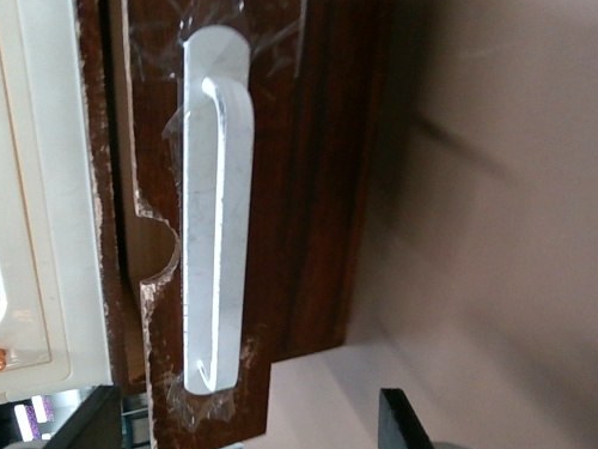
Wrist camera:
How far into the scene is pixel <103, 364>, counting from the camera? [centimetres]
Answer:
About 35.8cm
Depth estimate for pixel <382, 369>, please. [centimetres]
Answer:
About 40.0cm
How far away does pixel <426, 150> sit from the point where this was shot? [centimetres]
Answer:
About 31.4cm
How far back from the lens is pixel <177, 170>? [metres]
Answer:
About 0.225m
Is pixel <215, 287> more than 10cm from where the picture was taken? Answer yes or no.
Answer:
Yes
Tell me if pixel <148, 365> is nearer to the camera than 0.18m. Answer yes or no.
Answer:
No
